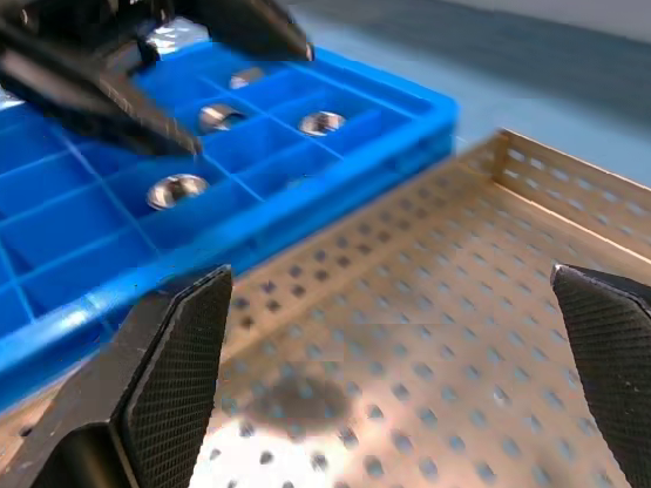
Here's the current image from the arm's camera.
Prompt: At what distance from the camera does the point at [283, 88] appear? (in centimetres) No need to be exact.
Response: Maybe 37 centimetres.

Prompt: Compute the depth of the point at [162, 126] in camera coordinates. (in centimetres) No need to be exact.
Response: Somewhere near 12 centimetres.

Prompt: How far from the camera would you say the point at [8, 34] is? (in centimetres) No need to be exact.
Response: Maybe 13 centimetres.

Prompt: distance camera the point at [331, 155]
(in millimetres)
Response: About 280 millimetres from the camera.

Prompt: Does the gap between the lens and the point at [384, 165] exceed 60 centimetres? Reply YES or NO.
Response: NO.

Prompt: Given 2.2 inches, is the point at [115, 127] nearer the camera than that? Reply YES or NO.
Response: NO.

